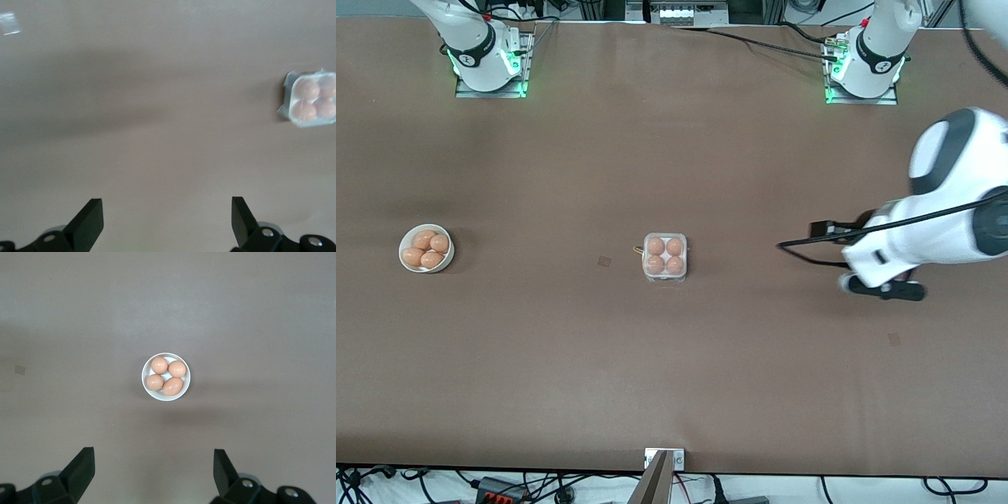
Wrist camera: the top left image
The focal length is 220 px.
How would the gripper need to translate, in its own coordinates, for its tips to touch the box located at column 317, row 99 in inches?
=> 11.3 inches right, 3.1 inches up, 11.4 inches forward
